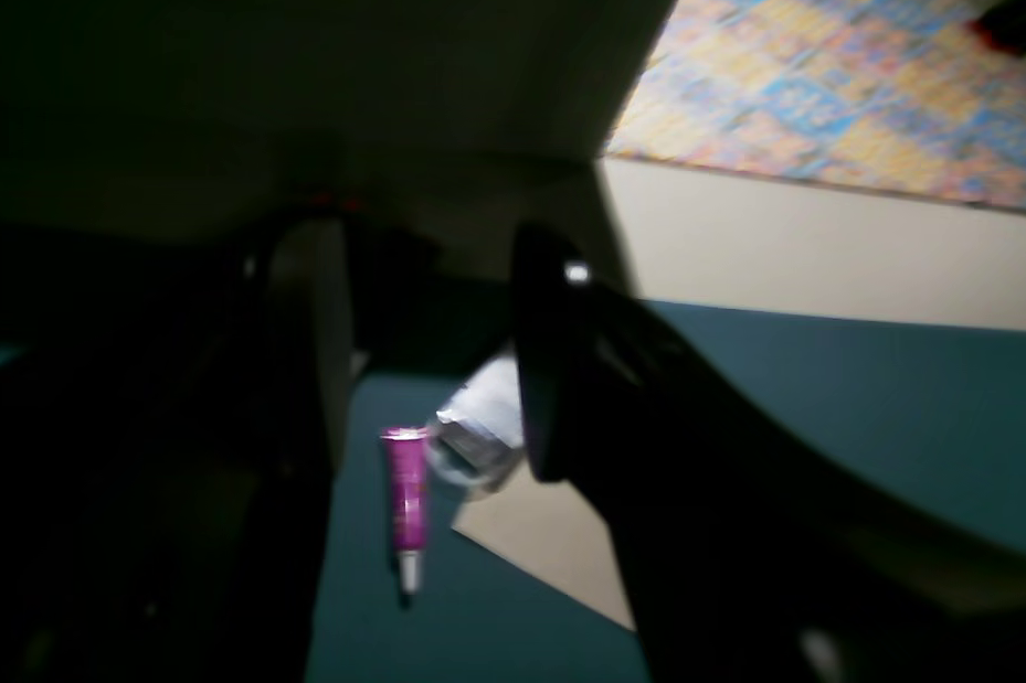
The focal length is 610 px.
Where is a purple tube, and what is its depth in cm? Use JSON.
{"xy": [404, 438], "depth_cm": 32.0}
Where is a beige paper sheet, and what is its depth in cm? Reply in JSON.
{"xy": [531, 521], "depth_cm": 30.8}
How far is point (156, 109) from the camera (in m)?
0.411
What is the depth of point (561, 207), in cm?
44.0
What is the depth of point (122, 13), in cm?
35.9
